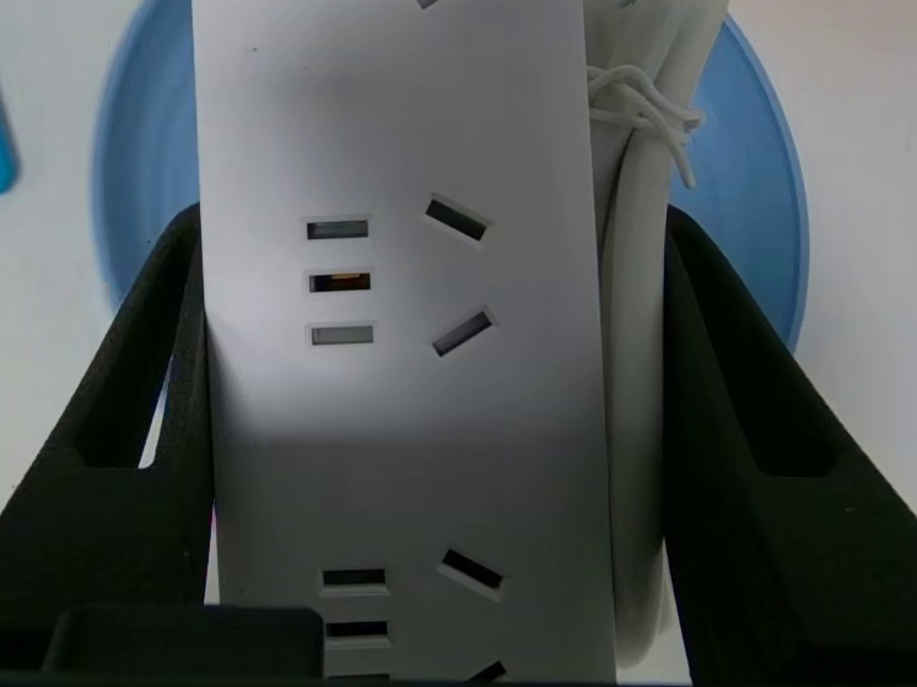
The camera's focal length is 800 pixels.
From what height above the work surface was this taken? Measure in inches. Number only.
8.7
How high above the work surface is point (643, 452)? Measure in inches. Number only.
5.1
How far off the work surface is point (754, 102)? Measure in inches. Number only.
0.9
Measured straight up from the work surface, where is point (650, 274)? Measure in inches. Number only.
5.3
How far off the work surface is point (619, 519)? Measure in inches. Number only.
5.0
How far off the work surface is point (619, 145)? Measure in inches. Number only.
5.2
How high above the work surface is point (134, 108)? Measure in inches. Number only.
0.9
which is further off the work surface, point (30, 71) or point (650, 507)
point (650, 507)
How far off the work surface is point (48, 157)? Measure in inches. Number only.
0.0
